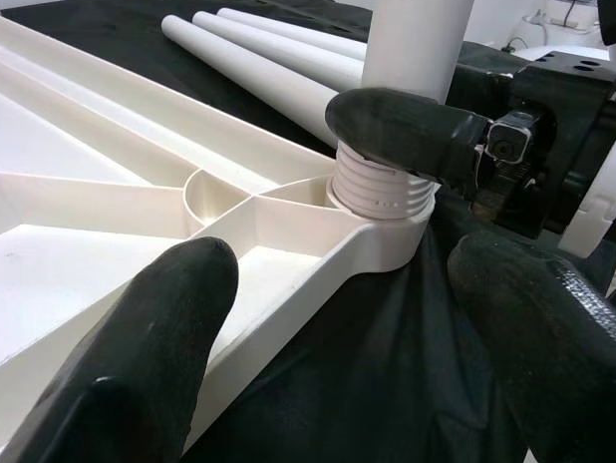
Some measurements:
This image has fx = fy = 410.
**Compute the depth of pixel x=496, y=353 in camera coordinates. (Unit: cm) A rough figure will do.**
I'd say 8 cm.

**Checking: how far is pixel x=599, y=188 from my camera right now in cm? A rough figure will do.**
The camera is 12 cm from pixel x=599, y=188.

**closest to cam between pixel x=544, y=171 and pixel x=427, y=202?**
That would be pixel x=544, y=171.

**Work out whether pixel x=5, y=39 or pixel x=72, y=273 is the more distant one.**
Farther: pixel x=5, y=39

